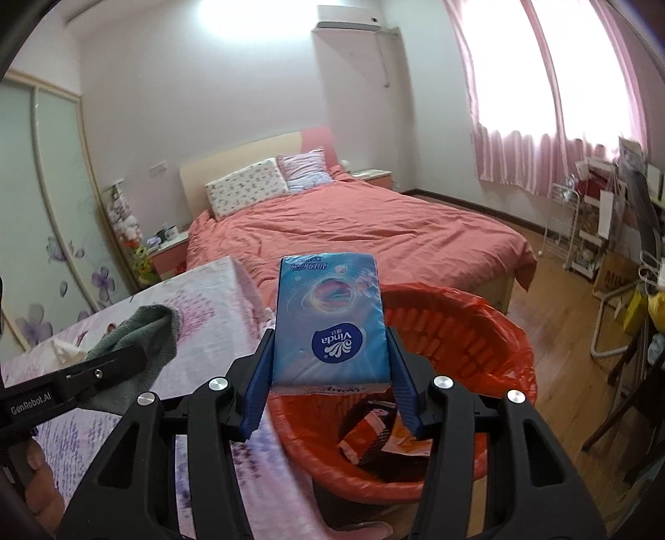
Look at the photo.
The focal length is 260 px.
How far should the jaws open to grab the blue tissue pack near 331,347? Tell me briefly.
Close to 4.8 centimeters.
How far does the camera sit from the orange bag near 467,340? Tell me briefly.
Close to 30.0 centimeters.
camera to the blue tissue pack near 331,347 distance pls
Tell me briefly.
Roughly 10.4 centimeters from the viewpoint.
